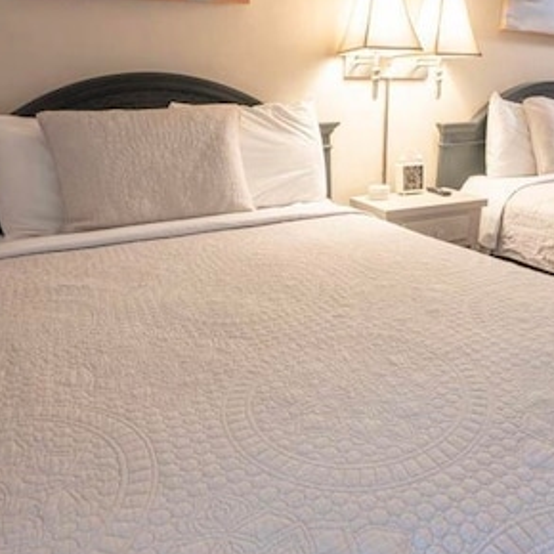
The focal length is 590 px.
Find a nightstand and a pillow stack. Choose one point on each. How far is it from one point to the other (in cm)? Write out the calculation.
Nightstand: pixel (430, 214), depth ≈ 246.3 cm
Pillow stack: pixel (146, 165), depth ≈ 184.9 cm
Gap in the image plane ≈ 97.8 cm
Depth gap = 246.3 − 184.9 = 61.4 cm
Distance = √(gap in the image plane² + depth gap²) = √(97.8² + 61.4²) = 115.5 cm
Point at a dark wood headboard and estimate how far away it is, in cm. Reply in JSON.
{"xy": [106, 92], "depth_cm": 204.9}
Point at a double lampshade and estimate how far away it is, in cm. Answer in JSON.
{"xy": [398, 27], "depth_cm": 229.3}
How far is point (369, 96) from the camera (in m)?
2.641
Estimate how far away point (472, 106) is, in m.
2.939
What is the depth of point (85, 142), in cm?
179.9
